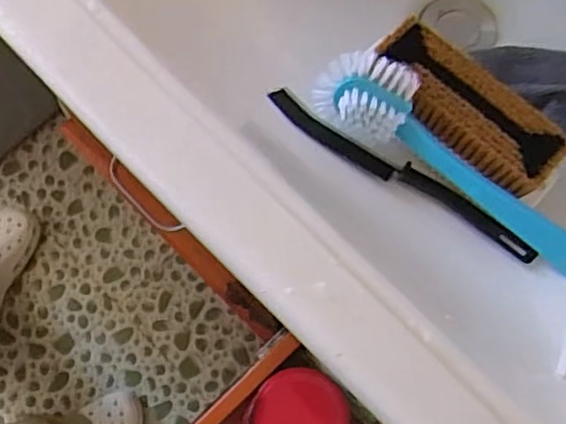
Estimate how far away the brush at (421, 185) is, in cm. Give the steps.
Opposite edges: (268, 97), (536, 255)
Real size across the line of sight ≈ 21.5 cm
Size in the image = √((536 − 268)² + (255 − 97)²) = 311 px
Focal length ≈ 650 px
Distance = focal length × real size / size in the image = 650 × 21.5 / 311 = 44.9 cm
